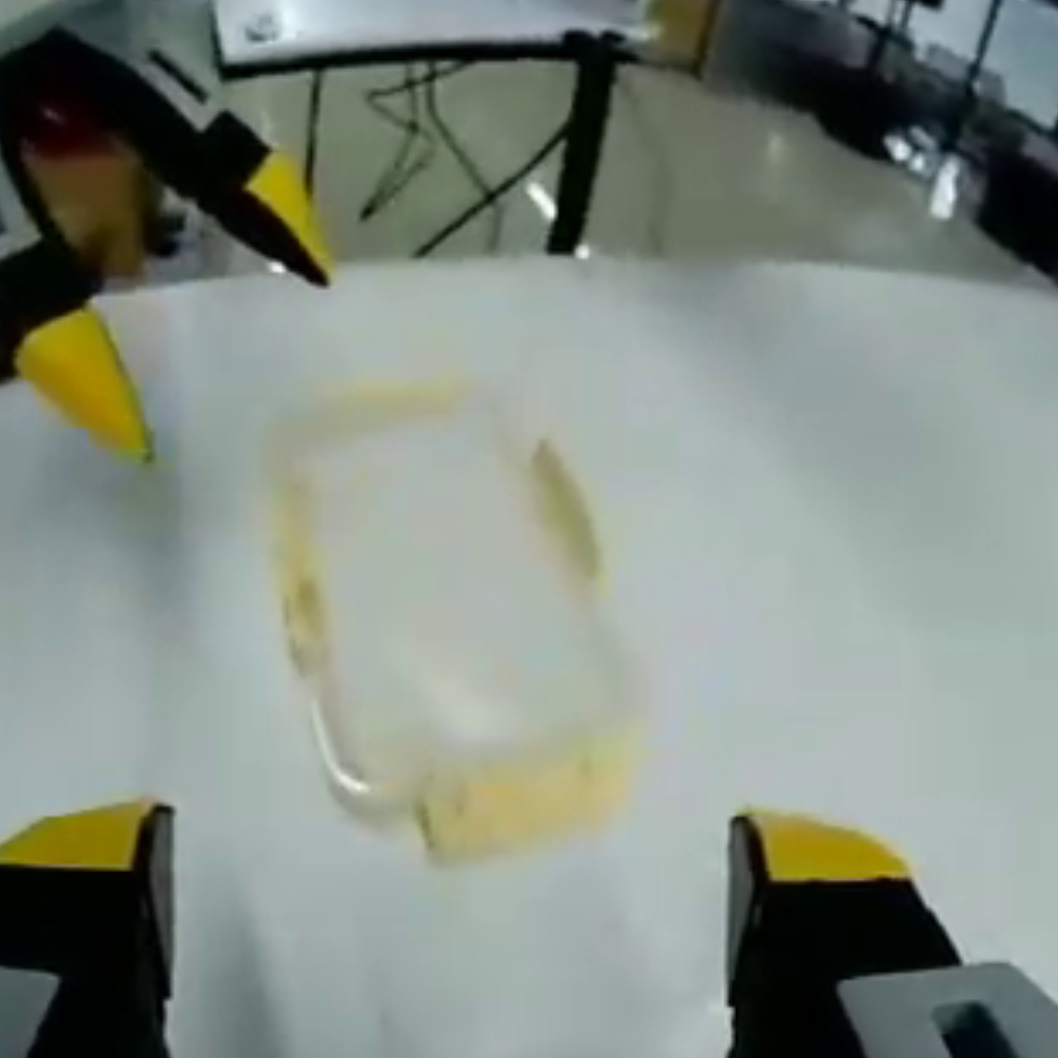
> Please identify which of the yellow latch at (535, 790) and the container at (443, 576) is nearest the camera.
The yellow latch
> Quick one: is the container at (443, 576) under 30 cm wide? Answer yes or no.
Yes
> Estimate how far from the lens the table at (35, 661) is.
22.1 cm
